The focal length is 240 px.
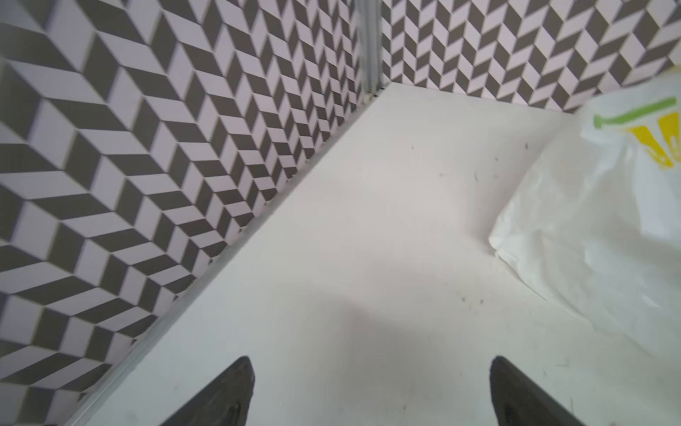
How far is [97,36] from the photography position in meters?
0.163

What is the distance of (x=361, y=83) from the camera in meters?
0.481

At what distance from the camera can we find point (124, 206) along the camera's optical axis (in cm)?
20.8

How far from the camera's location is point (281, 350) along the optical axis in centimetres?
19.2

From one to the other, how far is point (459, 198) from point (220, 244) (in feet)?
0.984

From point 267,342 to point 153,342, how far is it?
0.146m

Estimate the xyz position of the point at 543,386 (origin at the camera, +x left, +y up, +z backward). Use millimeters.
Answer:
(-126, -102, -163)

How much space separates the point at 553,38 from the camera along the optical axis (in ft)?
1.067

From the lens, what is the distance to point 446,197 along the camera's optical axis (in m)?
0.271

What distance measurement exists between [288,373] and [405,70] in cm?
48.6

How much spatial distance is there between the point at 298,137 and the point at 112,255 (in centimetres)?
25.6

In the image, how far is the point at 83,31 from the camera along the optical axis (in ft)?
0.518

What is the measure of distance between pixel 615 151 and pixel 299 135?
1.160ft

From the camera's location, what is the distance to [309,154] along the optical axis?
0.408 meters

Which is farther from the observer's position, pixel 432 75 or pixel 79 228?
pixel 432 75

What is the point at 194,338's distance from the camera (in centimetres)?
21.1

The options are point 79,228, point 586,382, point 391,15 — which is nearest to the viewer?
point 586,382

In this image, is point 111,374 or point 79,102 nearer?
point 79,102

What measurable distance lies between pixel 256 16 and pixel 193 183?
0.600ft

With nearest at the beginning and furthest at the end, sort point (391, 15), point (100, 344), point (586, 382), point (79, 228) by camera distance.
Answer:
point (586, 382) → point (79, 228) → point (100, 344) → point (391, 15)

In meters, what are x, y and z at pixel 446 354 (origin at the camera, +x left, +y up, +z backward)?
(-0.064, -0.089, -0.179)

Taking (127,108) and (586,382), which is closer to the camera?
(586,382)

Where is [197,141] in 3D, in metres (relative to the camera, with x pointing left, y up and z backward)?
(0.169, 0.084, -0.244)
